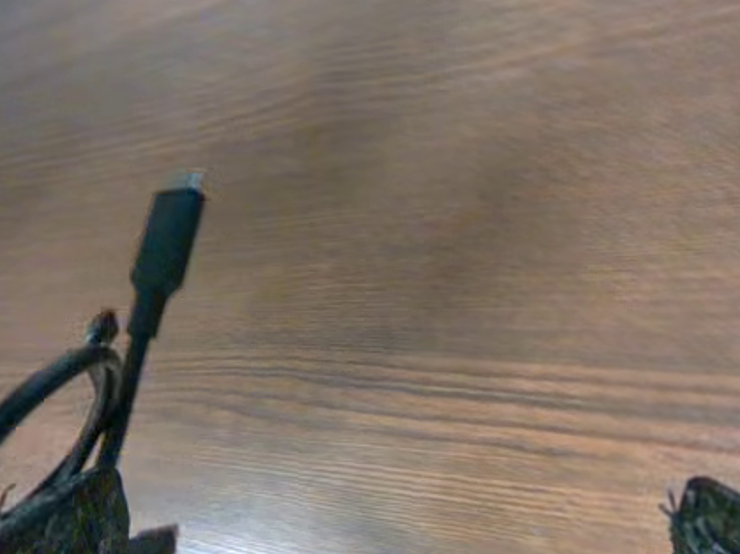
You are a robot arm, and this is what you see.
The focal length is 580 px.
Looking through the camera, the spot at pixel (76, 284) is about 15.9 in away.
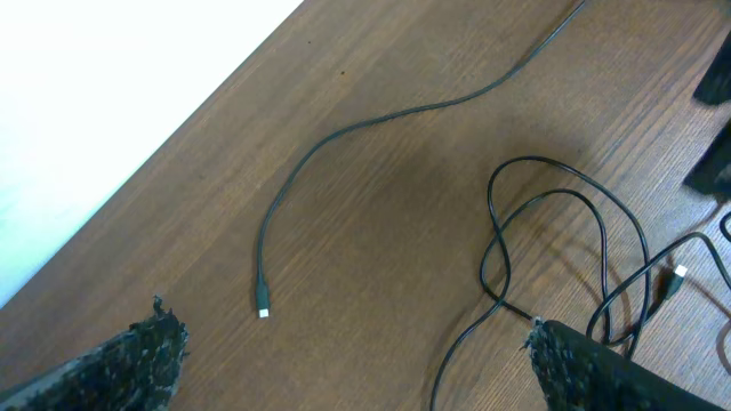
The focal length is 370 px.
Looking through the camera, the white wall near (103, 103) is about 14.7 in away.
